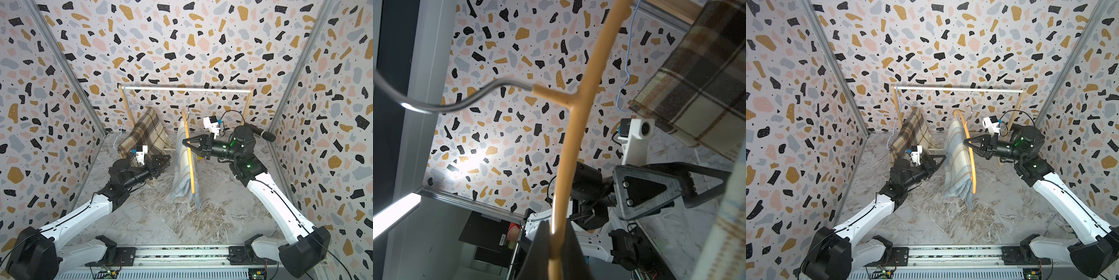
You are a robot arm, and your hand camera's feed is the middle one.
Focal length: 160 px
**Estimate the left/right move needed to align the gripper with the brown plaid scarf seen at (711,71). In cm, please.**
right: 30.7

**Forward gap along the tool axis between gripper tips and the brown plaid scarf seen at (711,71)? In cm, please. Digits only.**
27.5

